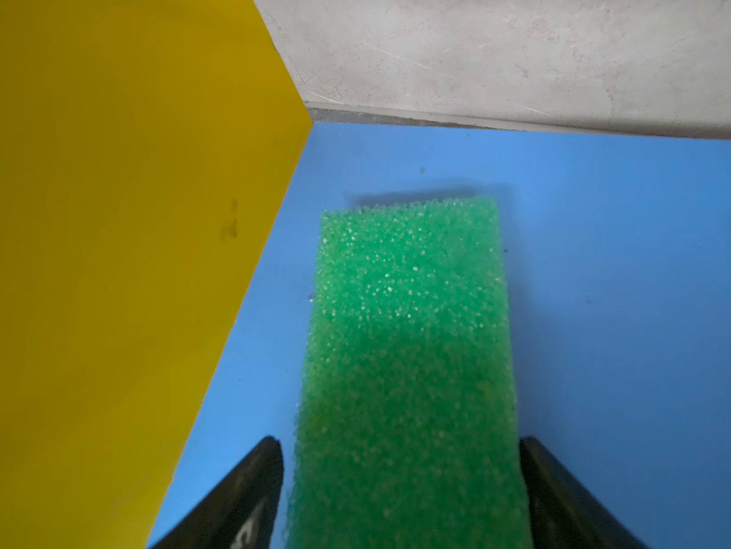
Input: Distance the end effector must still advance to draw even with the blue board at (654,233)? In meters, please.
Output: approximately 0.047 m
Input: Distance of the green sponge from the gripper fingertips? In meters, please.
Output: approximately 0.012 m
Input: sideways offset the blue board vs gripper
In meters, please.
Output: right 0.098 m
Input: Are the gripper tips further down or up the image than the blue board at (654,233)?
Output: down
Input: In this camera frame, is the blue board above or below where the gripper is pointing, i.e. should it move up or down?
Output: up
